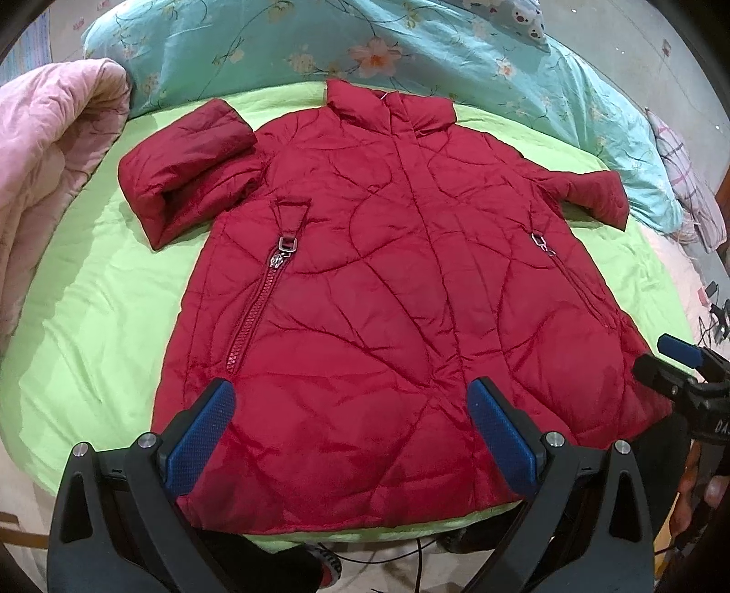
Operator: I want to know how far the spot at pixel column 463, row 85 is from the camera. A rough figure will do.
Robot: Maybe 47 cm.
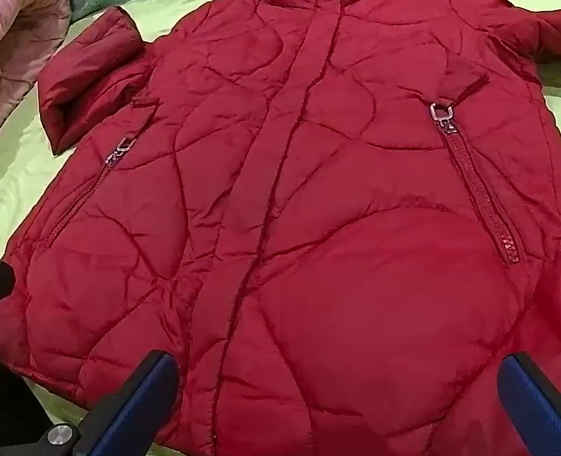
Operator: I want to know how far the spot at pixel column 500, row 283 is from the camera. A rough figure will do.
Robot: Maybe 16 cm.
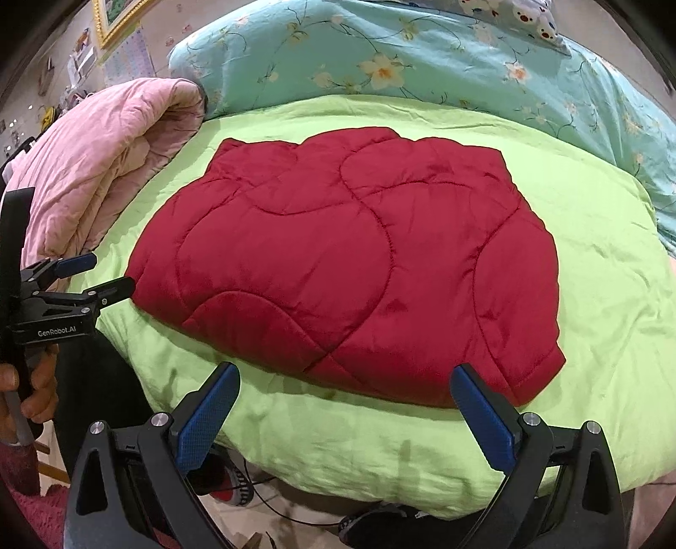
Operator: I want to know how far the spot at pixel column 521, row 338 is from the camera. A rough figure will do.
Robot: Maybe 15 cm.
